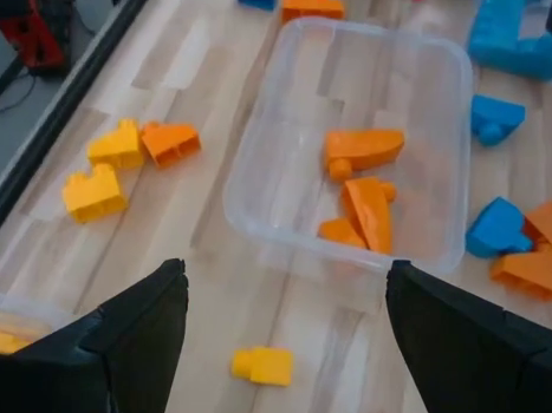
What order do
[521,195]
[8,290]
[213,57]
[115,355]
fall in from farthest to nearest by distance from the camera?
1. [213,57]
2. [521,195]
3. [8,290]
4. [115,355]

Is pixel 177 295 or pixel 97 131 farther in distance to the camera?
pixel 97 131

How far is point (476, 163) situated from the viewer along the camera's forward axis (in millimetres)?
504

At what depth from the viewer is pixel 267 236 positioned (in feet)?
0.96

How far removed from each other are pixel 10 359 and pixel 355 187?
42.2cm

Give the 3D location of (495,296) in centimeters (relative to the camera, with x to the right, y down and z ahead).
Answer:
(23.8, 9.8, 42.7)

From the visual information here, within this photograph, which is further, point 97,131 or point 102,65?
point 102,65

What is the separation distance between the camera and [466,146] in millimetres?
325

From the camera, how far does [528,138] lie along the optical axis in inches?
20.59

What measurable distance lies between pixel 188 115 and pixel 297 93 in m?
0.16

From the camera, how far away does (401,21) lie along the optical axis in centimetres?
62.0

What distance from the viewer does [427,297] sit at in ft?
0.28

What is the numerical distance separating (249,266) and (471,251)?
0.25 meters

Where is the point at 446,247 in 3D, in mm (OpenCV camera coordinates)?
(130, 31, 300)

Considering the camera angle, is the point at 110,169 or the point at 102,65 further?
the point at 102,65

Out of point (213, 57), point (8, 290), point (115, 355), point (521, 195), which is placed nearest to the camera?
point (115, 355)

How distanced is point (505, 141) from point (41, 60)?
5.653 ft

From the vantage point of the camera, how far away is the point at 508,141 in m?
0.52

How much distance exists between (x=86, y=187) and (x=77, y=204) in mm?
24

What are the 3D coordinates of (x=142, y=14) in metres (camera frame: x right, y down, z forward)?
(-0.220, -0.315, 0.615)

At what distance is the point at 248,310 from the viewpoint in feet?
1.35

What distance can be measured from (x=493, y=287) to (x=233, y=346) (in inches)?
11.45

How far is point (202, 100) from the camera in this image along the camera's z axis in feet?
1.77
